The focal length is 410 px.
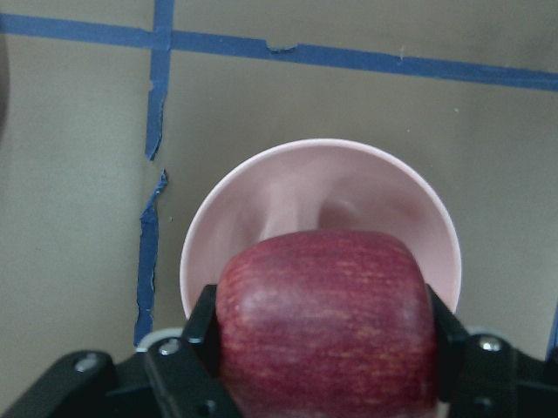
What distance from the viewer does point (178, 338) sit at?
11.4cm

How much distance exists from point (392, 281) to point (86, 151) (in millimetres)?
176

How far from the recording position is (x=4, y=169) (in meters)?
0.219

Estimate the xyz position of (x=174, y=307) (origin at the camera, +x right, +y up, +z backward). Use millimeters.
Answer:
(-64, -57, -233)

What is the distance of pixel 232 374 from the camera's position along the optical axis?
0.406ft

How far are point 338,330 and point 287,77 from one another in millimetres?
144

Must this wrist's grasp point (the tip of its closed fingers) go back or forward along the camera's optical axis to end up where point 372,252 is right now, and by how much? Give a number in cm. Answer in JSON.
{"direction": "back", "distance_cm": 2.4}

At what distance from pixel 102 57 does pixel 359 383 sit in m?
0.199

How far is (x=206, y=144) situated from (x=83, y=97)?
0.069 meters

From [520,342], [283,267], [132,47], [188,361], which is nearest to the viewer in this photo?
[188,361]

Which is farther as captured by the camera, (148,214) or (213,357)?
(148,214)

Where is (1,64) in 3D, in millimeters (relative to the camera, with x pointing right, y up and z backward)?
(-148, 74, -211)

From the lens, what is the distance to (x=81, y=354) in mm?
103

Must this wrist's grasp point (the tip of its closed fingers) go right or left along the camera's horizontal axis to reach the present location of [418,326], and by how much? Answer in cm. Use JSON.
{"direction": "right", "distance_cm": 2.8}

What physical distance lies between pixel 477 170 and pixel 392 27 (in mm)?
90

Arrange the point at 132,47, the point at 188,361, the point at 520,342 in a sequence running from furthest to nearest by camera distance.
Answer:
the point at 520,342 > the point at 132,47 > the point at 188,361

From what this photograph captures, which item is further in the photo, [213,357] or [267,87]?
[267,87]

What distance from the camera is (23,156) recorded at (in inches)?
8.61

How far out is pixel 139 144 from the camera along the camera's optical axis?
21.9cm

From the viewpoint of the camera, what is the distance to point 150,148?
22.0 cm

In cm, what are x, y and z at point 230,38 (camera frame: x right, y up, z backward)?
(-2.9, 8.8, -21.3)

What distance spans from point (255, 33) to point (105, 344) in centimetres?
19.3

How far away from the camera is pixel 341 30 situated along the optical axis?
214 millimetres

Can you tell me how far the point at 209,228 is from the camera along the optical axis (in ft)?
0.614

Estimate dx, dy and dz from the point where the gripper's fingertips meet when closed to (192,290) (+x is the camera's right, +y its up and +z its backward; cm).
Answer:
(-5.2, 0.3, -1.8)

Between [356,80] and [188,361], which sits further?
[356,80]

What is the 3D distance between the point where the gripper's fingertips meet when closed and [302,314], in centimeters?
3.8
